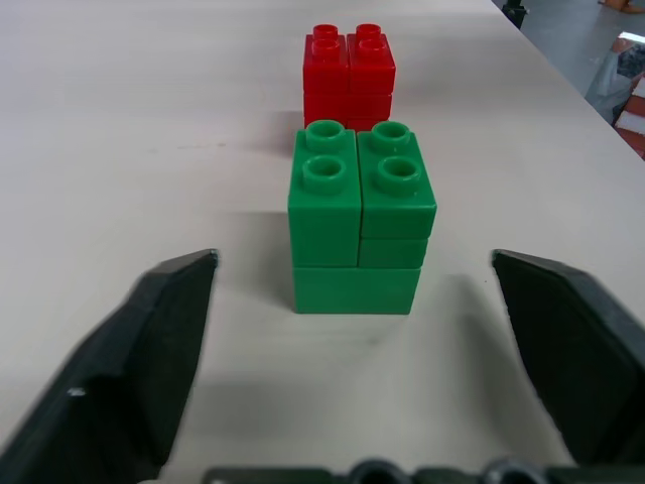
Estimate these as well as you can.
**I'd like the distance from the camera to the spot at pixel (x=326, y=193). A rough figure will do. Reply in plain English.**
Close to 85 mm.

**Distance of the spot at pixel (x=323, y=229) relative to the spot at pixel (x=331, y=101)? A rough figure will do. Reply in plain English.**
Around 69 mm.

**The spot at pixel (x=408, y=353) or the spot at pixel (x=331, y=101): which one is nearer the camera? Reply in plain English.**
Should be the spot at pixel (x=408, y=353).

